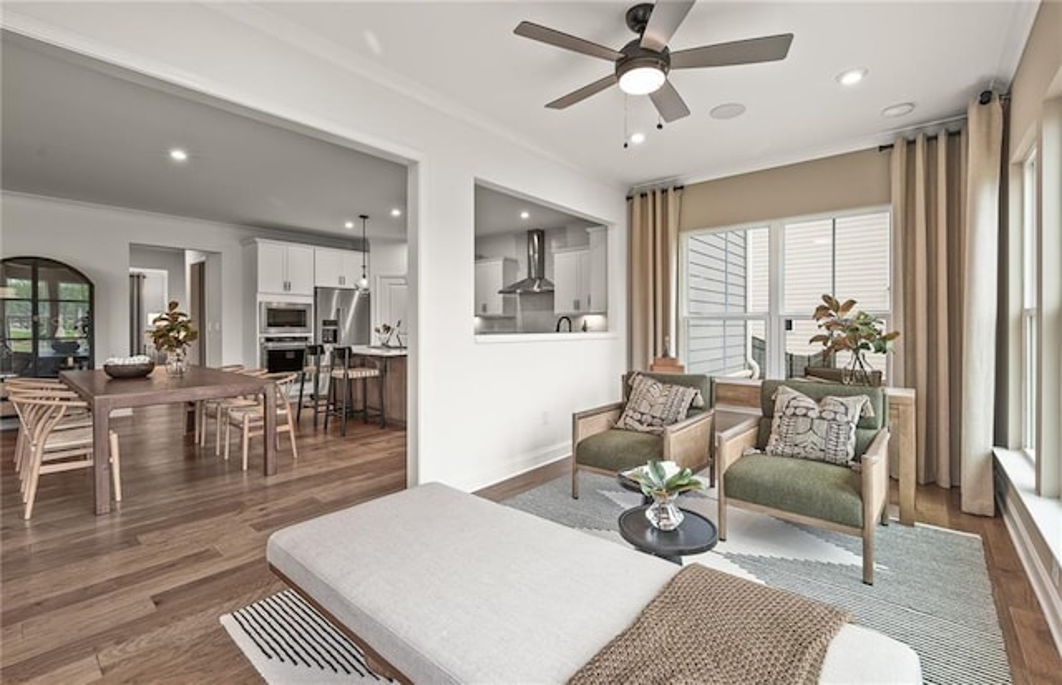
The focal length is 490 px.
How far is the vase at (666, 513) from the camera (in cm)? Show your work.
Edge pixels: (644, 513), (683, 513)
Physical span ≈ 16.0 cm
Apparent span = 683 - 644 = 39 px
Depth = focal length * physical span / apparent span = 490 * 16.0 / 39 = 201.0 cm
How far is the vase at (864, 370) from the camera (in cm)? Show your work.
Edge pixels: (841, 372), (882, 372)
Physical span ≈ 29.6 cm
Apparent span = 882 - 841 = 41 px
Depth = focal length * physical span / apparent span = 490 * 29.6 / 41 = 353.8 cm
